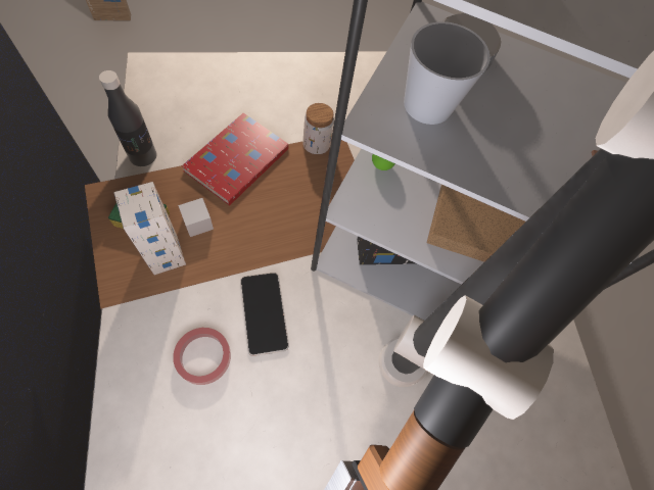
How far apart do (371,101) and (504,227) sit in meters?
0.31

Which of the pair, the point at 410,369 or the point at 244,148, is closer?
the point at 410,369

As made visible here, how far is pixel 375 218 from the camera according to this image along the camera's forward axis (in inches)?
29.64

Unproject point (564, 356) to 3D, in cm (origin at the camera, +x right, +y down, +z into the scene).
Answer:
(47.1, 22.2, 91.1)

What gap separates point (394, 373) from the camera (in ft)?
2.73

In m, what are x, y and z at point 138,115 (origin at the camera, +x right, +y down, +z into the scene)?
(-0.367, -0.252, 0.895)

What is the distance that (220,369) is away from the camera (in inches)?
32.13

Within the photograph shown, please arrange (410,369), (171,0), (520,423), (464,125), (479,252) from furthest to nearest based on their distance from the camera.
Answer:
(171,0), (520,423), (410,369), (479,252), (464,125)

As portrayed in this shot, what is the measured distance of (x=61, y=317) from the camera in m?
1.27

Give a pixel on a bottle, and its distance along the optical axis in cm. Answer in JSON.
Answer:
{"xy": [128, 121], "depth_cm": 88.4}

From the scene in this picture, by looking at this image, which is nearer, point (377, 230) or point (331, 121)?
point (377, 230)

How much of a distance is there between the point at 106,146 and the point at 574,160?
194.5 centimetres

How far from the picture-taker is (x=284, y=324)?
0.88 meters

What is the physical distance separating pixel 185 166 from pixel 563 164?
739 mm

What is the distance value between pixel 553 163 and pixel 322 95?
2.304 ft

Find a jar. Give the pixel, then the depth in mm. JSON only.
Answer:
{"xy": [318, 128], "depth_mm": 982}

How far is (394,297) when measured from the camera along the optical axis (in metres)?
0.92

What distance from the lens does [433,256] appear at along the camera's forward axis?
2.405 feet

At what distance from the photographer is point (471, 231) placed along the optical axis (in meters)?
0.72

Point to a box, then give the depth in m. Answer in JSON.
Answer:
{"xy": [149, 227], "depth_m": 0.751}

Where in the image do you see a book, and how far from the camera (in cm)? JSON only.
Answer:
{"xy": [235, 158], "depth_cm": 101.6}
